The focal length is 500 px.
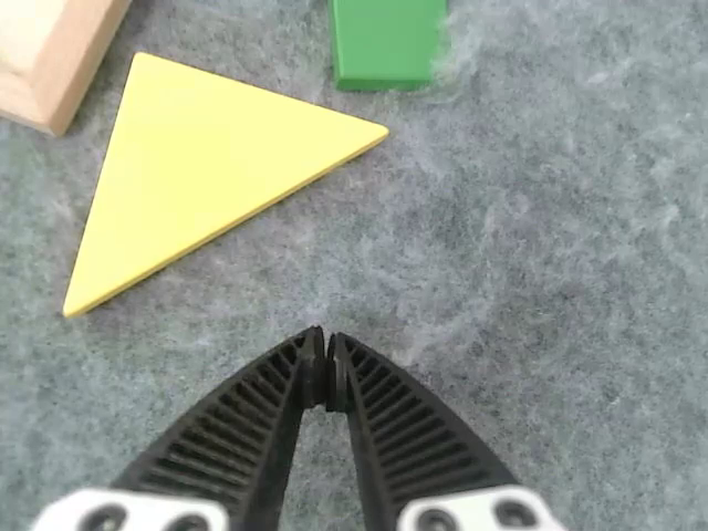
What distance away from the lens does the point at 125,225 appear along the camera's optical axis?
12.5cm

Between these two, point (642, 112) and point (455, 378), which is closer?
point (455, 378)

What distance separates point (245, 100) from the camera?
133 mm

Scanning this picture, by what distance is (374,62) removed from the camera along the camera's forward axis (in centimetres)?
14.3

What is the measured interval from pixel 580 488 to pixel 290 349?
10.1cm

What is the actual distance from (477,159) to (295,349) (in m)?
0.084

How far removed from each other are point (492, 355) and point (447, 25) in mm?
99

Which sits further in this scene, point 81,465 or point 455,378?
point 455,378

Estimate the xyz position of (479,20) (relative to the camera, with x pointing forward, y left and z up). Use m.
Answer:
(0.156, -0.036, 0.077)

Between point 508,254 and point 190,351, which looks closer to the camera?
point 190,351

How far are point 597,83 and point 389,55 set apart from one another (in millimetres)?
76

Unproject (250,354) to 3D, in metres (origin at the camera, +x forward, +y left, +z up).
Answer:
(0.136, 0.031, -0.024)

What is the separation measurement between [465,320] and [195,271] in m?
0.079

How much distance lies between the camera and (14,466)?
0.121 metres

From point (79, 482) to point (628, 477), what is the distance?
157 mm

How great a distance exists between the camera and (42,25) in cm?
13.2

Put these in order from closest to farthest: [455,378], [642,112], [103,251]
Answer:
[103,251] < [455,378] < [642,112]

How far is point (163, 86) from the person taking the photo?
12.9 centimetres

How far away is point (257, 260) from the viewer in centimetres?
13.9

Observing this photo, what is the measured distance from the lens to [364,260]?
0.145 meters

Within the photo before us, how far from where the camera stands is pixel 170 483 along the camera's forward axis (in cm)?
8.0

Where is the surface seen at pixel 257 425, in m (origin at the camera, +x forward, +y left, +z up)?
(0.098, 0.021, -0.031)

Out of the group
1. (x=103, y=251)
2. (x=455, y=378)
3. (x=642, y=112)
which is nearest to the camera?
(x=103, y=251)
